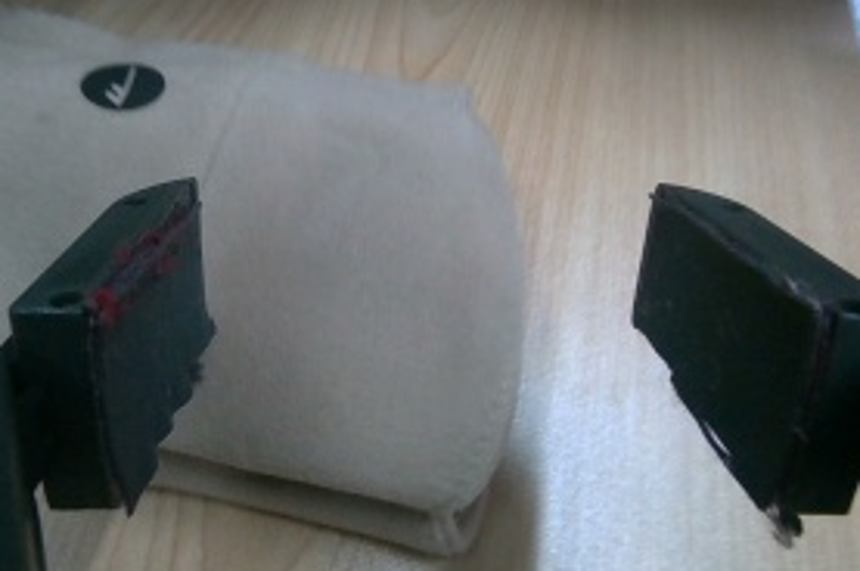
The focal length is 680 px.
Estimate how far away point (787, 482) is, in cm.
7.2
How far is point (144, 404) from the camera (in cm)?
7.7
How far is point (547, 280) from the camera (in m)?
0.147
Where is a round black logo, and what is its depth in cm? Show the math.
Position in the image: (119, 88)
Edges: (82, 88), (162, 88)
Size in pixels = 162 − 82 = 80 px
Physical size ≈ 1.7 cm
Depth = focal length × physical size ÷ size in pixels = 680 × 1.7 ÷ 80 = 14.4 cm
